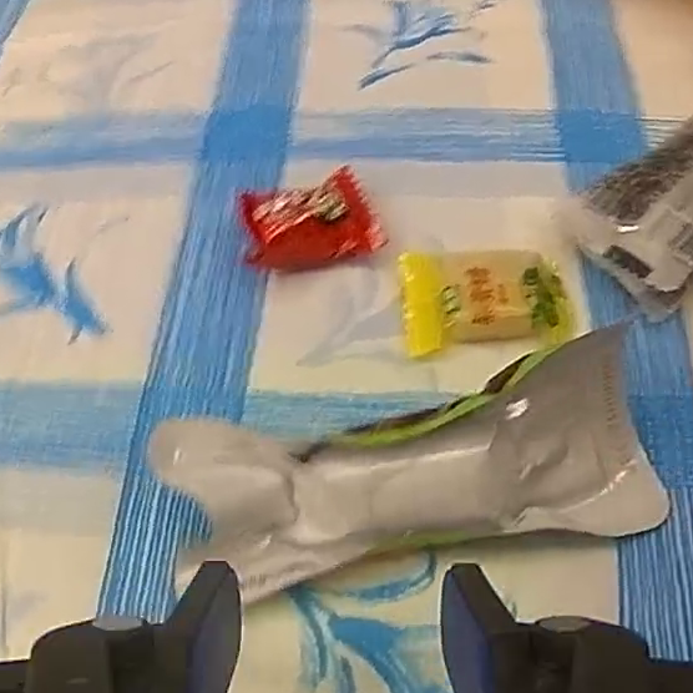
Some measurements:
Operator: If y grows downward from the top of the photo, does the yellow candy at [482, 299] have a bigger y than the silver pouch?
Robot: no
Operator: Which is safer from a crop that removes the top part of the photo, the silver pouch or the red candy at [310, 218]?
Robot: the silver pouch
Operator: Would nudging the yellow candy at [482, 299] rightward in the camera's view give it more room from the red candy at [310, 218]?
Robot: yes
Operator: After turning the printed photo 180 degrees, which side of the red candy at [310, 218] is the yellow candy at [482, 299] on, left or right?
Robot: left
